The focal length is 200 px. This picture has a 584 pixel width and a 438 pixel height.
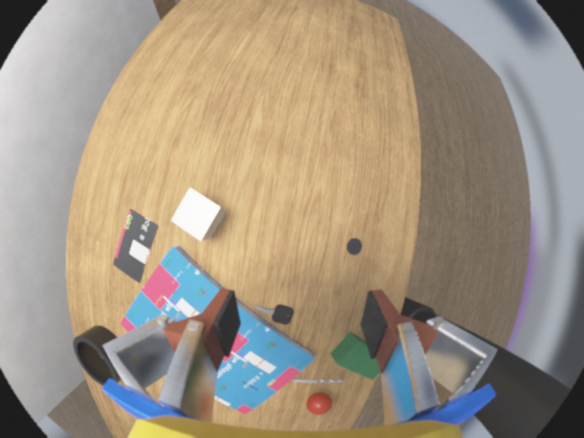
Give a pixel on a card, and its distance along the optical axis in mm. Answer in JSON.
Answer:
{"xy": [135, 245], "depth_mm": 210}

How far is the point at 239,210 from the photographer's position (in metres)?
0.235

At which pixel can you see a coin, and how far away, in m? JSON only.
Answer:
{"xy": [354, 246], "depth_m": 0.253}

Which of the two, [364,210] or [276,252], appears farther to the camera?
[364,210]

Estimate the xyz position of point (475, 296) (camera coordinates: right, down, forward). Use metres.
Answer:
(1.916, 0.804, 1.397)

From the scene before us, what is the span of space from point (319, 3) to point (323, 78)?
286 millimetres

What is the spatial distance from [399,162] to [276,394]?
402 mm

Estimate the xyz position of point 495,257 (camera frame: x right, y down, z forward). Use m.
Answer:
(2.374, 0.451, 1.487)

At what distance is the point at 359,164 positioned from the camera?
26.3cm

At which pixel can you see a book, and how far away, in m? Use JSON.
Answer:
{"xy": [255, 343], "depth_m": 0.212}

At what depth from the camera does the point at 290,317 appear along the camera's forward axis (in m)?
0.234

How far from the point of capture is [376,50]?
28.9 centimetres

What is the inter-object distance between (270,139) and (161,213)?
0.554ft

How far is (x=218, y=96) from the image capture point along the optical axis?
0.777ft

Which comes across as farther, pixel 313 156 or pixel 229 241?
pixel 313 156

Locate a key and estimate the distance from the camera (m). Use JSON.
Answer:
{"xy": [279, 313], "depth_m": 0.233}

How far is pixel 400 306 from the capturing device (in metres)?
0.264

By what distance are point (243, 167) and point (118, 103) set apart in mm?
262

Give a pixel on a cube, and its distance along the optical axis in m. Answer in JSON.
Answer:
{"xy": [198, 215], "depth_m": 0.190}

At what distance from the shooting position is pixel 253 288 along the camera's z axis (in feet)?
0.764

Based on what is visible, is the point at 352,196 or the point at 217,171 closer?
the point at 217,171

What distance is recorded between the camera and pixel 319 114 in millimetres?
258

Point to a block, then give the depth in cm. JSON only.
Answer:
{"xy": [355, 357], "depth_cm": 21.9}
